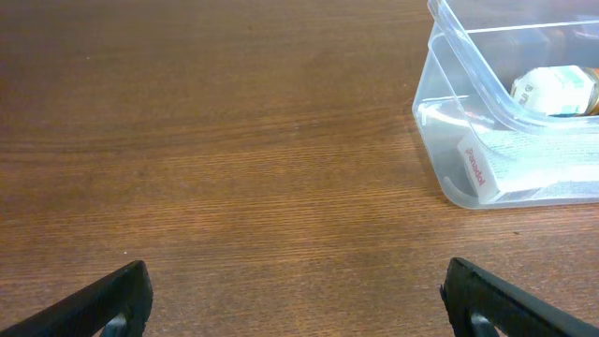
Which has the larger depth value, pixel (70,192) or pixel (225,84)?
Pixel (225,84).
From the camera's point of view, which is nearer: pixel (232,272) or pixel (74,127)?
Pixel (232,272).
For my depth test, please say which of pixel (583,228) and pixel (470,46) is the farther object.
Pixel (583,228).
What's the length of the vector from pixel (70,192) to pixel (583,228)?
38.0 cm.
Work out how far pixel (225,84) is from pixel (232,272).
19.0 cm.
